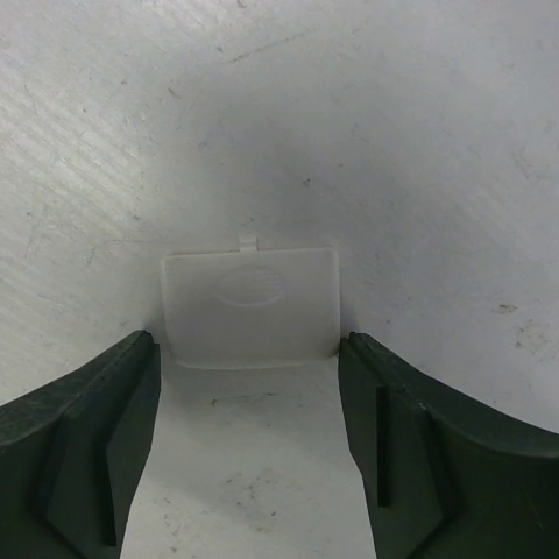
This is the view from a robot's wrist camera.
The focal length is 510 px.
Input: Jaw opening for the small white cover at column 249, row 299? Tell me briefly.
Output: 0.050 metres, roughly.
